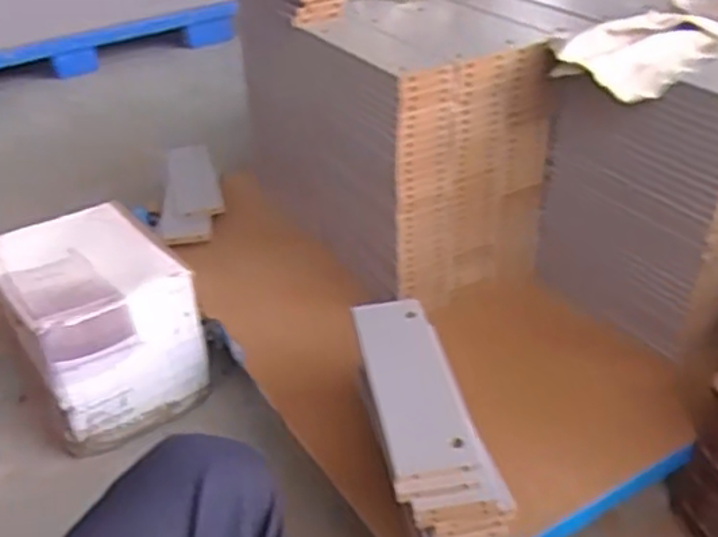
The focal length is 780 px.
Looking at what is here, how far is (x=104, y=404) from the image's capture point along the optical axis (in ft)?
3.52

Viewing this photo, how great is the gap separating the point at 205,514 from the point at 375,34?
839mm

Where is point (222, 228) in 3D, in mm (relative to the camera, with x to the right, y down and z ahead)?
(-234, -68, 1324)

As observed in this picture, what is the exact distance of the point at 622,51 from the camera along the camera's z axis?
36.23 inches

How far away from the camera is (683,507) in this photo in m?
0.98

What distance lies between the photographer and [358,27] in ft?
3.81

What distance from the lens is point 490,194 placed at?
107.9 centimetres

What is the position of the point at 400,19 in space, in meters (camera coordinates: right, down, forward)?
(0.061, -0.369, 1.153)

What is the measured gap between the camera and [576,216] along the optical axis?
1.09 metres

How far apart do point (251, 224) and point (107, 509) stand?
83.6 cm

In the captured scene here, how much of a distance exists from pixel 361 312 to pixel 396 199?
0.17m

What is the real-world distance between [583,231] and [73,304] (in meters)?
0.70

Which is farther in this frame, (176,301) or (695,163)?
(176,301)

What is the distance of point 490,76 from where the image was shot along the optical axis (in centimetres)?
97.8

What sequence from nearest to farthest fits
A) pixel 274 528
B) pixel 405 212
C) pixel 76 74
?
pixel 274 528 < pixel 405 212 < pixel 76 74

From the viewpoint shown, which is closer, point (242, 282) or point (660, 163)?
point (660, 163)

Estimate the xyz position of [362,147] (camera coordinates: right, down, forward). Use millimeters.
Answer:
(4, -164, 1055)

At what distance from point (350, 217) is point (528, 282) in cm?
27.4

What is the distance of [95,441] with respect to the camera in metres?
1.10

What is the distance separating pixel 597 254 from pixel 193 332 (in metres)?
0.58

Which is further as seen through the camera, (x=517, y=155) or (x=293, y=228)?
(x=293, y=228)

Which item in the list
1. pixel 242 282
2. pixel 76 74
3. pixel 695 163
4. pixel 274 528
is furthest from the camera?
pixel 76 74

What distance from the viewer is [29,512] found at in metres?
1.09
